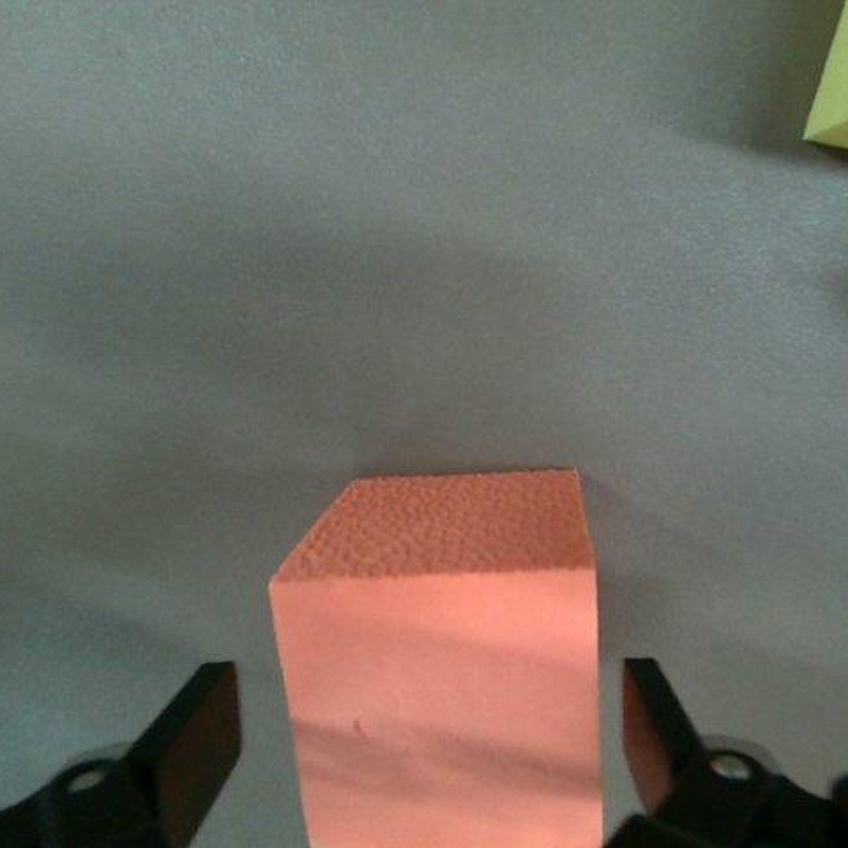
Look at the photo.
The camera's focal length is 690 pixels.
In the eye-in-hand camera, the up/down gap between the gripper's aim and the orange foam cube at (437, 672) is 0.022 m up.
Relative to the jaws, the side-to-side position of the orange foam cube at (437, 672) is 0.004 m to the right.
